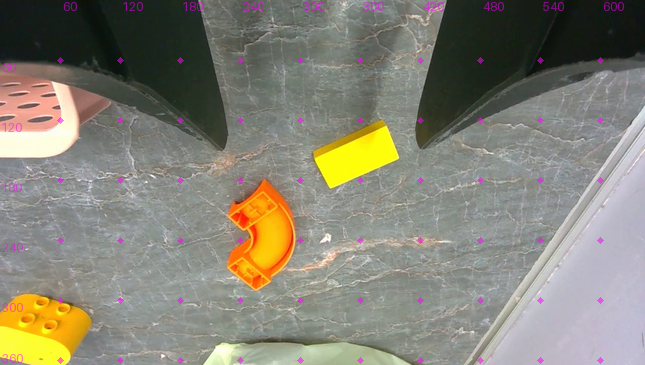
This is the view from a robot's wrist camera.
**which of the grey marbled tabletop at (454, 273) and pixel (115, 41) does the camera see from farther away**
The grey marbled tabletop at (454, 273)

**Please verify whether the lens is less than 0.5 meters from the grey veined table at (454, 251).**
Yep

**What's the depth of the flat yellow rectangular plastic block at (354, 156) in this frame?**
0.210 meters

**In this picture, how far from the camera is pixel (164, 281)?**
0.268 meters

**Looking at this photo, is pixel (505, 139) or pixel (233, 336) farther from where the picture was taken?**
Pixel (233, 336)

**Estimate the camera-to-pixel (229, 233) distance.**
0.249 meters

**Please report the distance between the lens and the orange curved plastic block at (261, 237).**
0.241 meters

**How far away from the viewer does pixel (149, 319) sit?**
0.288 meters

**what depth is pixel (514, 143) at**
0.225 meters

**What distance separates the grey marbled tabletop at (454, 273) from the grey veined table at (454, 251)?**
0.025 meters

